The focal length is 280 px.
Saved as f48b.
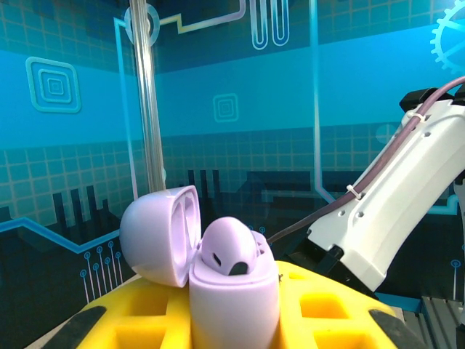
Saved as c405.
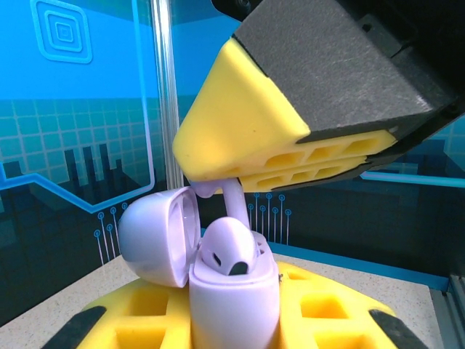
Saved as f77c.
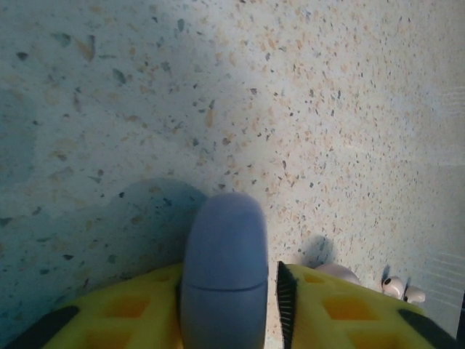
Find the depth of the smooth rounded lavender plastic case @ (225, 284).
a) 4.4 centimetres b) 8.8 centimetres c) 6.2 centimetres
c

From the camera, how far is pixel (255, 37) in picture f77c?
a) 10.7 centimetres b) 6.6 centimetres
a

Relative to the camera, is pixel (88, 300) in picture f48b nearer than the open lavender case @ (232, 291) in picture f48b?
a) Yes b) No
b

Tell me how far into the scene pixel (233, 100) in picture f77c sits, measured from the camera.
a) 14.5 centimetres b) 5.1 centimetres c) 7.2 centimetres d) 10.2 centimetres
d

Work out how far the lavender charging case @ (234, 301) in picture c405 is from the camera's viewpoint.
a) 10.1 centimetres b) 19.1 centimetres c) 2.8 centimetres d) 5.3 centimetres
d

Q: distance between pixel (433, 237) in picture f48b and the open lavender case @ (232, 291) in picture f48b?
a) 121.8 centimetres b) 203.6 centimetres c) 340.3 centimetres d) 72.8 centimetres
d

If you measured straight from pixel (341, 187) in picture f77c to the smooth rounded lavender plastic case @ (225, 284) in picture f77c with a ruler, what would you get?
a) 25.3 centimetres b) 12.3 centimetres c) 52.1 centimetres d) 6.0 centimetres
b

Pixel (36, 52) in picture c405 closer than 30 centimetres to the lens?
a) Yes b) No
b

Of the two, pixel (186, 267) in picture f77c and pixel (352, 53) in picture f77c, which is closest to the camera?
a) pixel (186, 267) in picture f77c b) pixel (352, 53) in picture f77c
a

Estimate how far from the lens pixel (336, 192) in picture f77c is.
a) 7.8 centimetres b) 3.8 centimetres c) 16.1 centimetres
c

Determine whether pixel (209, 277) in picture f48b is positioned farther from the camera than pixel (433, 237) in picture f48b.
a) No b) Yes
a

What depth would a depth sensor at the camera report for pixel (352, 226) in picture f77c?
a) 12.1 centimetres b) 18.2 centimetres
b

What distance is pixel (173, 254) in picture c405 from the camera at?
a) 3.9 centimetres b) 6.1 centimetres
b

